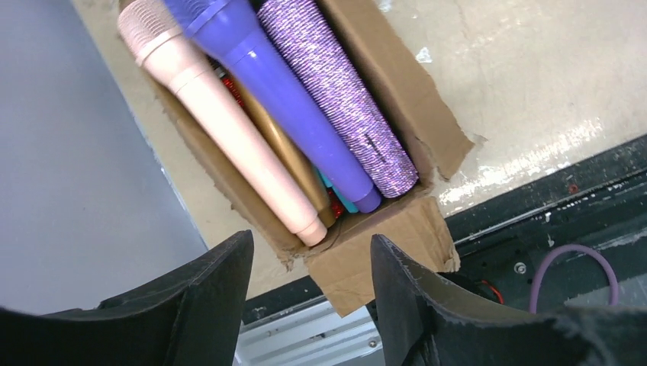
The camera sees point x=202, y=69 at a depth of 0.248 meters.
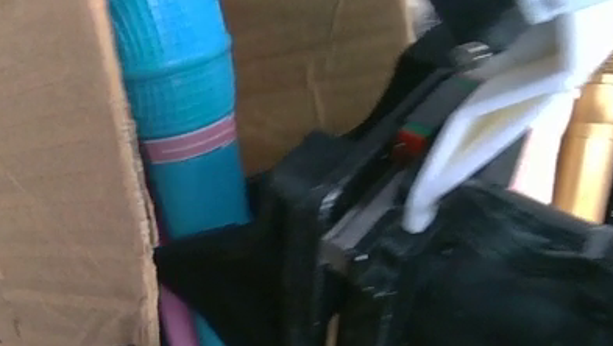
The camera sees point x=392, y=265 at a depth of 0.151 meters.
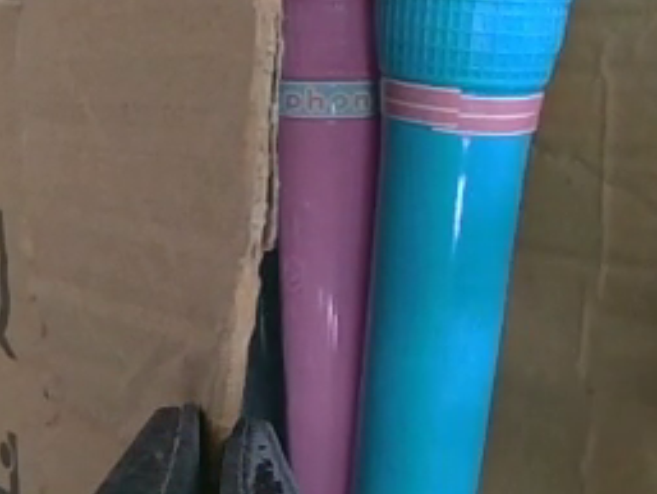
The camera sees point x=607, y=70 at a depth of 0.254 meters.
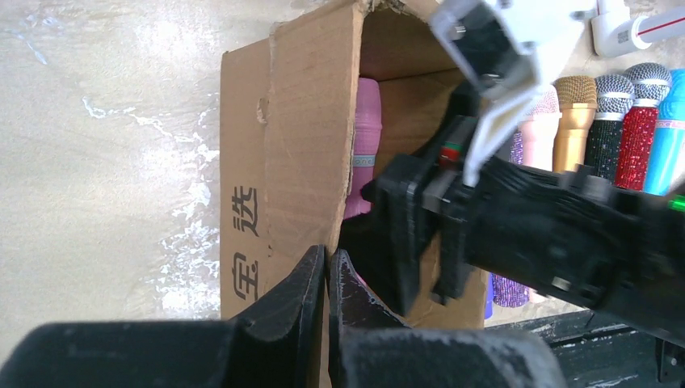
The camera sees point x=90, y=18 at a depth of 0.259 meters.
